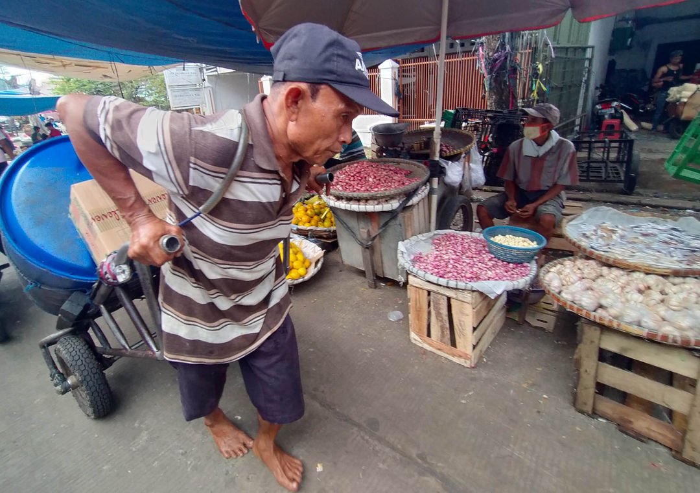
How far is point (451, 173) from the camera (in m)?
3.994
